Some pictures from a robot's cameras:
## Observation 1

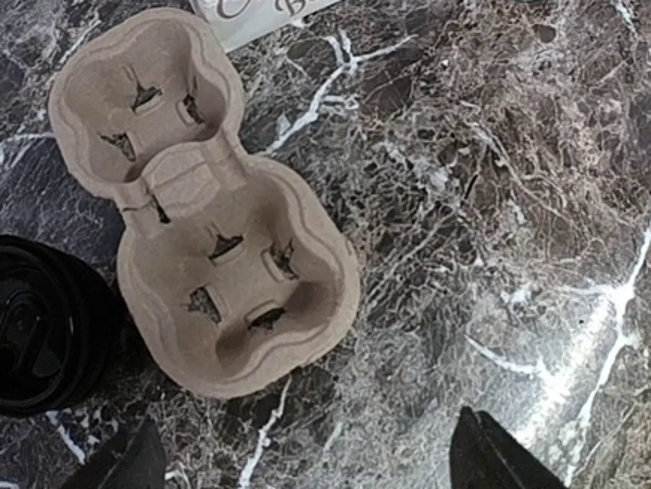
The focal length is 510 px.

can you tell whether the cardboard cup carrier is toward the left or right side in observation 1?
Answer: left
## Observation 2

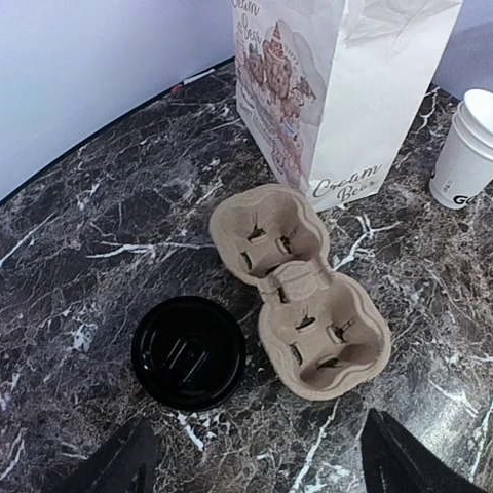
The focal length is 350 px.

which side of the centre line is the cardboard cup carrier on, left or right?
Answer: right
